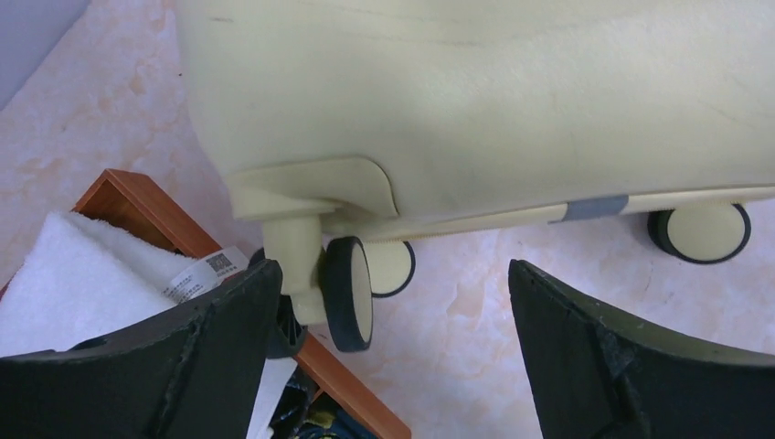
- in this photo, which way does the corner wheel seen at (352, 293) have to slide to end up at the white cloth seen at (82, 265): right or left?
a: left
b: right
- a
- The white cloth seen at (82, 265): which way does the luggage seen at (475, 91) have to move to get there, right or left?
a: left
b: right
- a
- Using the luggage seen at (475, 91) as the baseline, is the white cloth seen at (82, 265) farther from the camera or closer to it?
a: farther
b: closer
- a
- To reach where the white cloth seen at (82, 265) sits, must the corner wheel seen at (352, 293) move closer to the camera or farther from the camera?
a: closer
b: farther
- b
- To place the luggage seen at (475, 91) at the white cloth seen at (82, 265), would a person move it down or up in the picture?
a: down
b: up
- a
